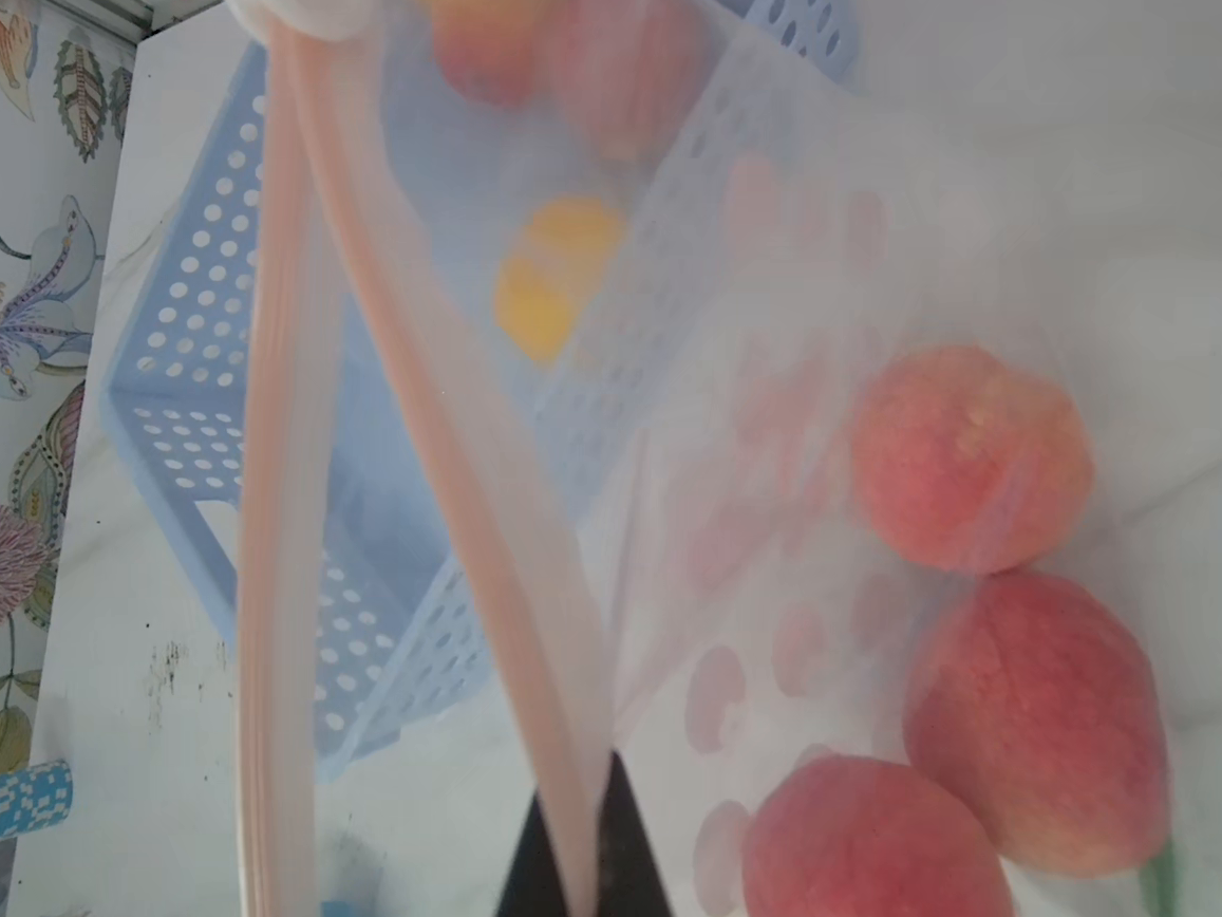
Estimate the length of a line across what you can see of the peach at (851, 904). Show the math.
Physical span ≈ 5.9 cm
Endpoints: (745, 904), (1011, 904)
Span in pixels = 1011 - 745 = 266 px
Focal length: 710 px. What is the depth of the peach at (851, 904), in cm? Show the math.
Depth = focal length · physical span / span in pixels = 710 · 5.9 / 266 = 15.7 cm
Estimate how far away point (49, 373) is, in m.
0.607
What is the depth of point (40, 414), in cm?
60.2
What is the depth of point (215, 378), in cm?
42.2
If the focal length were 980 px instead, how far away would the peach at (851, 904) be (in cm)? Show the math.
Depth = focal length · physical span / span in pixels = 980 · 5.9 / 266 = 21.7 cm
